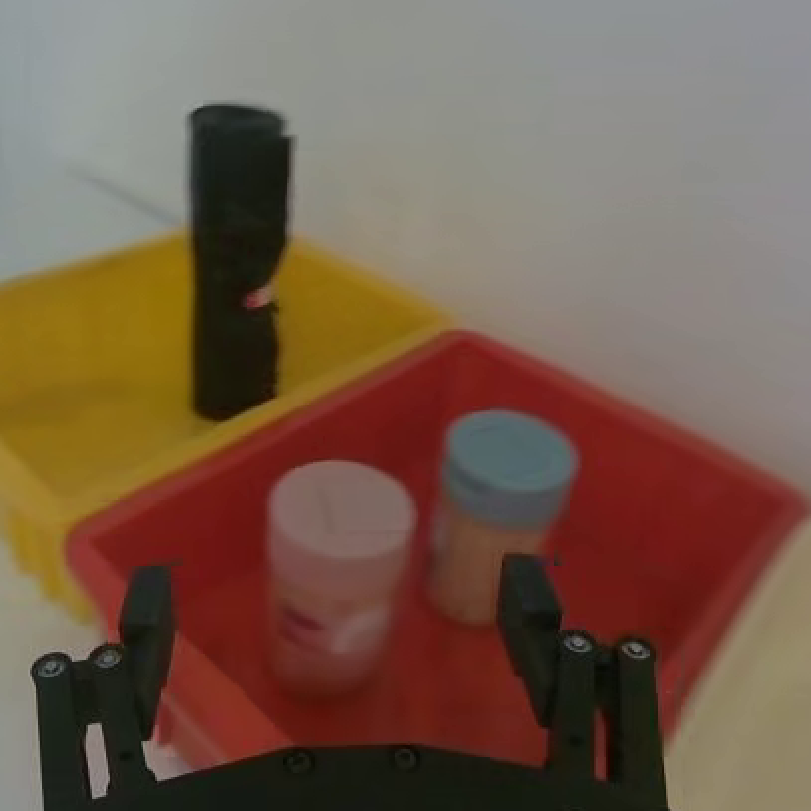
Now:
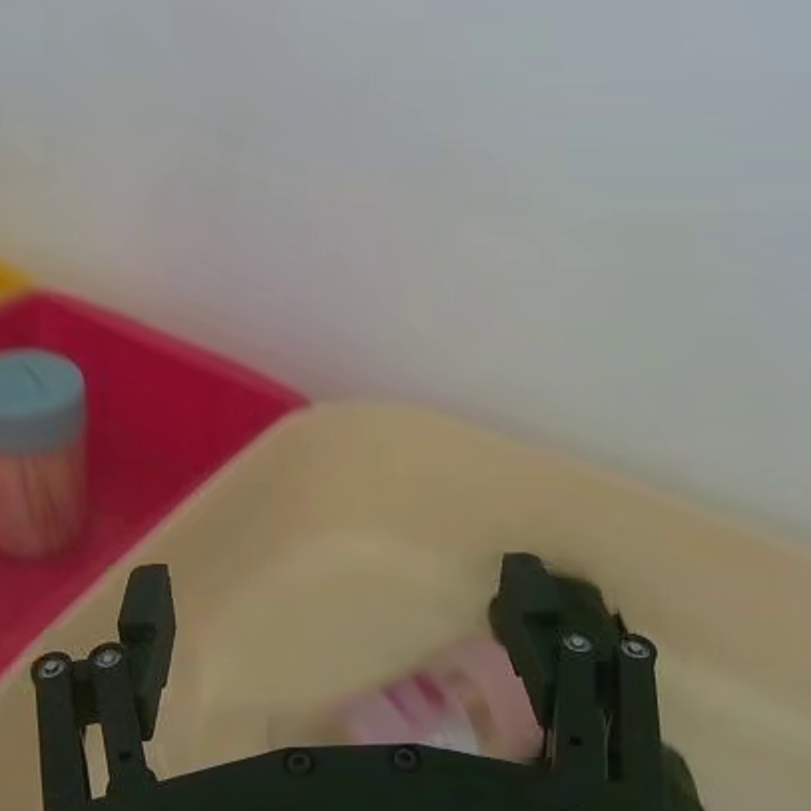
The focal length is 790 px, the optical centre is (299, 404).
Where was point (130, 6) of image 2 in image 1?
[605, 33]
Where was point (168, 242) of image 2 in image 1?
[591, 285]
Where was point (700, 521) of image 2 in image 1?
out of view
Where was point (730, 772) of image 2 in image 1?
out of view
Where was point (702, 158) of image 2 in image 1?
out of view
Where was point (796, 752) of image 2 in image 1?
out of view
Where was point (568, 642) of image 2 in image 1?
on the gripper
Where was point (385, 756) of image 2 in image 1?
on the gripper
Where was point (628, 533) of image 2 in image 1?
out of view
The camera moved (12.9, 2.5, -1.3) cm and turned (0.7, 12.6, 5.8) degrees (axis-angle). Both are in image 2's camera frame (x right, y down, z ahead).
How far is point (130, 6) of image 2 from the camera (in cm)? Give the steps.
Match in image 1: (605, 33)
Lens distortion: small
With the camera's turn undone = (605, 33) rotated by (-0.7, -12.6, -5.8) degrees = (382, 45)
Shift in x = 382 - 130 = 252 px
Pixels from centre = 382 - 299 = 83 px
Depth = (focal length * move right - pixels from centre * move ahead) / shift = (790 * 12.9 - 83 * (-1.3)) / 252 = (10191 - (-107.9)) / 252 = 10298.9 / 252 = 40.9 cm
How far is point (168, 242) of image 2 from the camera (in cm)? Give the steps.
Match in image 1: (591, 285)
Lens distortion: small
With the camera's turn undone = (591, 285) rotated by (-0.7, -12.6, -5.8) degrees = (393, 282)
Shift in x = 393 - 168 = 225 px
Pixels from centre = 393 - 299 = 94 px
Depth = (focal length * move right - pixels from centre * move ahead) / shift = (790 * 12.9 - 94 * (-1.3)) / 225 = (10191 - (-122.2)) / 225 = 10313.2 / 225 = 45.8 cm
